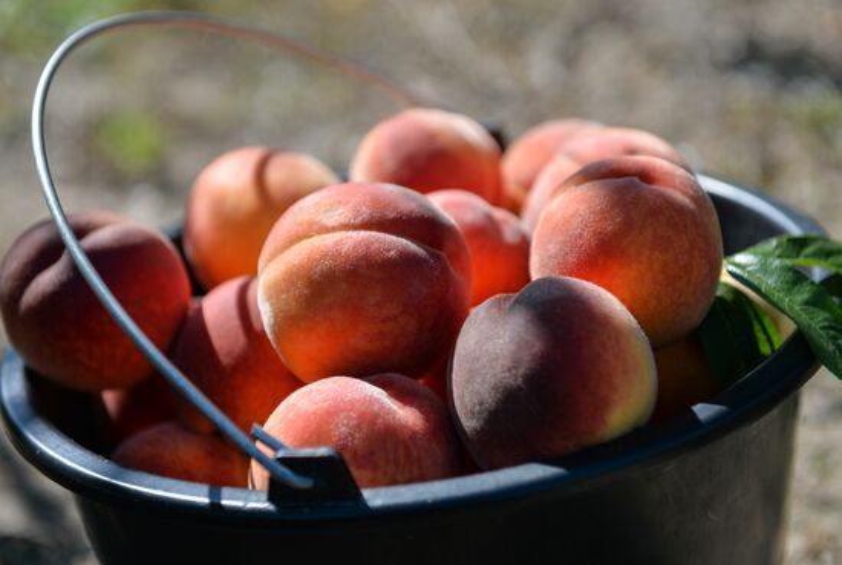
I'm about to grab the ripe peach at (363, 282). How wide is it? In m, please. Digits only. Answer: 0.075
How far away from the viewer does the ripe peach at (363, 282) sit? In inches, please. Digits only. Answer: 22.5
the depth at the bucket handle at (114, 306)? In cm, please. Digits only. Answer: 53.3
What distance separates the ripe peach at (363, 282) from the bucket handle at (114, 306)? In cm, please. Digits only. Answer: 8.9
